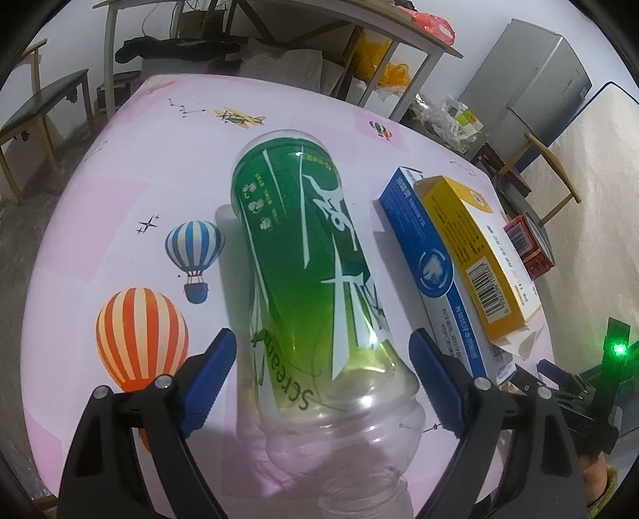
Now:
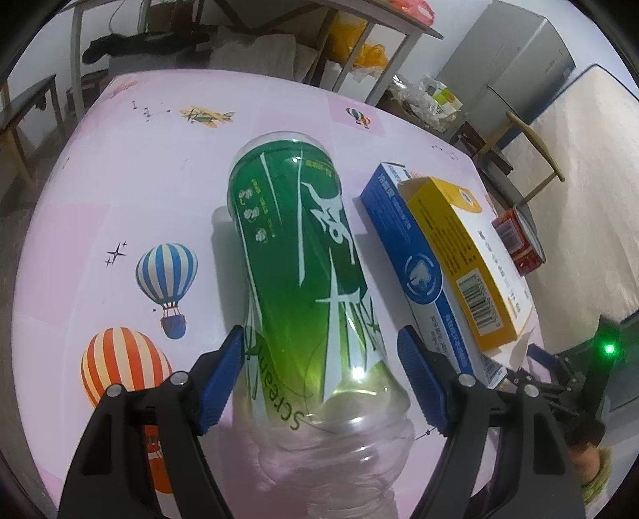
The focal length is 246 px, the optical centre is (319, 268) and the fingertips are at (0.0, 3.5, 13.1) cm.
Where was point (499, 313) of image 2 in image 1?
[506, 299]
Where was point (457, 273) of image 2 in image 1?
[467, 262]
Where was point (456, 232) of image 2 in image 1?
[466, 224]
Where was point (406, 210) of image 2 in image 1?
[421, 208]
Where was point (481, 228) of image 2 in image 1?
[490, 224]
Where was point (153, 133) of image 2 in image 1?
[188, 128]
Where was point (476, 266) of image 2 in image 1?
[484, 255]
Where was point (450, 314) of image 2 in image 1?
[460, 305]
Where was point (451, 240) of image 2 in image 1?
[461, 232]
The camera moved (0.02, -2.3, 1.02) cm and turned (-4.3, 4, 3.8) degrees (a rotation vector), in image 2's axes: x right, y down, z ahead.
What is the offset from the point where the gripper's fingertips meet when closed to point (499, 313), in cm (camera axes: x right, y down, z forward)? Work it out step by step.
In image 1: (506, 299)
Lens distortion: too large to triangulate
Estimated depth ≈ 11.2 cm
Right of the camera ≈ 10.3 cm
Down from the camera ≈ 2.5 cm
Offset = (right, down, depth) - fingertips = (10.3, 2.5, 11.2) - (0.0, 3.5, 13.1) = (10.3, -1.0, -1.9) cm
Between the fingers? no
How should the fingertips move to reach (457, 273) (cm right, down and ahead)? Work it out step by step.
In image 1: (467, 262)
Lens distortion: noticeable, but triangulation still works here
With the camera's turn undone = (467, 262) rotated by (4.3, -4, -3.8) degrees = (444, 235)
Parallax in y = 235 - 273 = -38 px
Pixels from centre = 235 - 268 = -33 px
Depth = (focal length × move down - pixels from centre × move ahead) / parallax = (246 × (-2.3) - (-33) × 1.02) / (-38) = (-565.8 - (-33.66)) / (-38) = -532.14 / (-38) = 14.0 cm
Right of the camera ≈ 8.9 cm
Down from the camera ≈ 0.3 cm
Offset = (right, down, depth) - fingertips = (8.9, 0.3, 14.0) - (0.0, 3.5, 13.1) = (8.9, -3.2, 0.9) cm
Between the fingers? no
